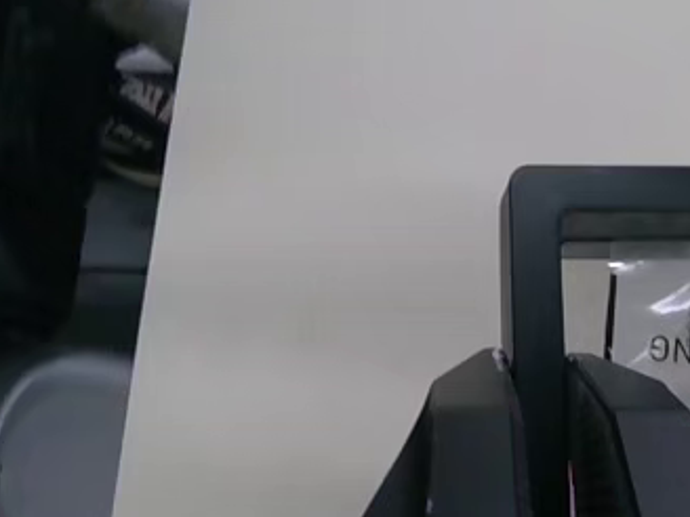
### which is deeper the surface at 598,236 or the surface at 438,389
The surface at 598,236.

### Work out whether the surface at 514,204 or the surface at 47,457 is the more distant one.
The surface at 47,457.

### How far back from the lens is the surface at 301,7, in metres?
0.187 m.

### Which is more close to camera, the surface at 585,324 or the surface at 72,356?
The surface at 585,324.

